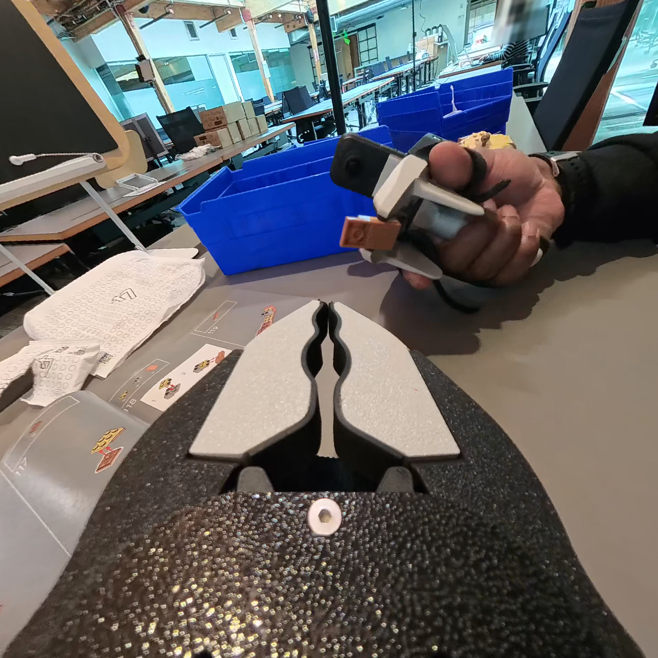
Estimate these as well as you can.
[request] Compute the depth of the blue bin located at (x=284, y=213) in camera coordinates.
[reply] The blue bin located at (x=284, y=213) sits about 326 millimetres away.
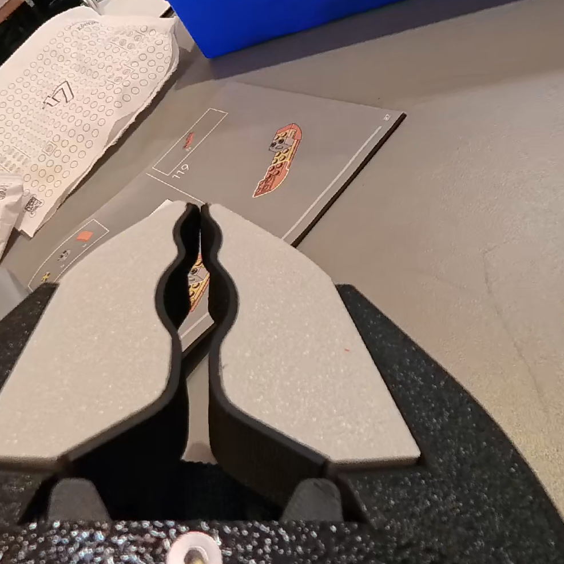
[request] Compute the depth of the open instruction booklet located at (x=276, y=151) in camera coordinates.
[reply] The open instruction booklet located at (x=276, y=151) sits about 241 millimetres away.
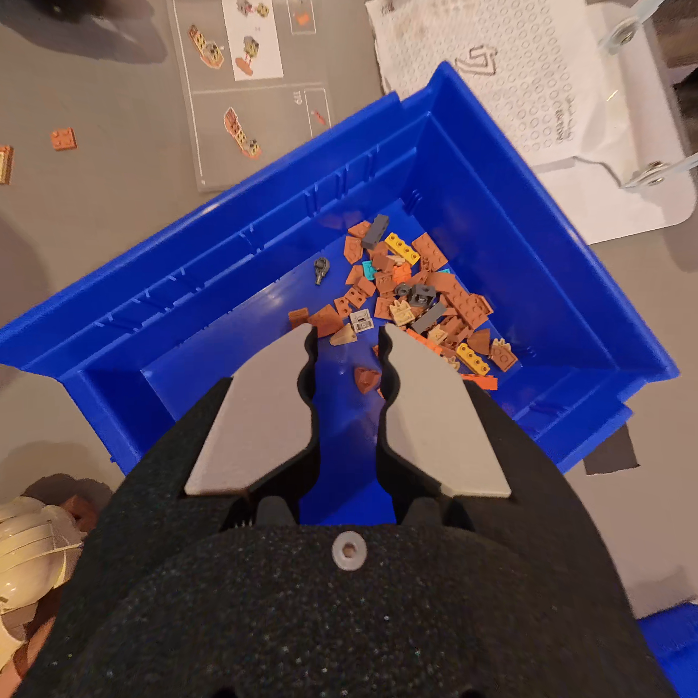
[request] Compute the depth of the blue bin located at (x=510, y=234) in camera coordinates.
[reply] The blue bin located at (x=510, y=234) sits about 187 millimetres away.
